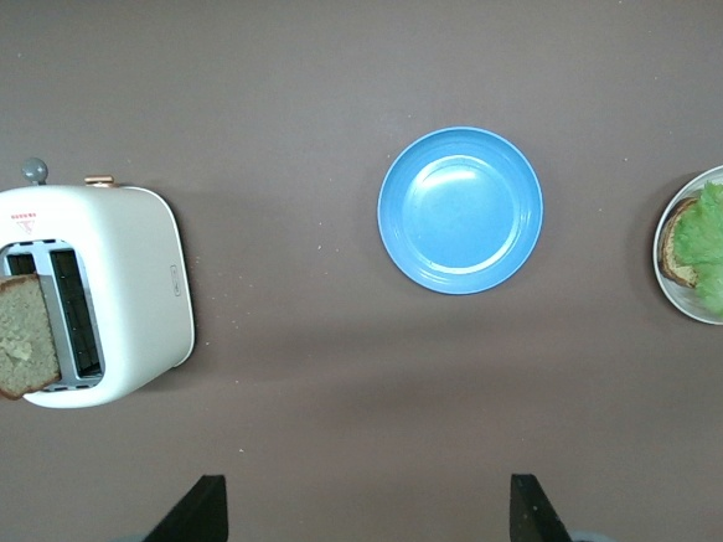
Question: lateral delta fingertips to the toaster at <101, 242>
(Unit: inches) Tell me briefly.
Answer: Looks like 10.9 inches left.

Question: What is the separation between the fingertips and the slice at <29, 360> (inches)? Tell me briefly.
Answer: Approximately 17.3 inches.

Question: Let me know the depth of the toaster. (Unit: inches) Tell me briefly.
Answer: Approximately 18.0 inches.

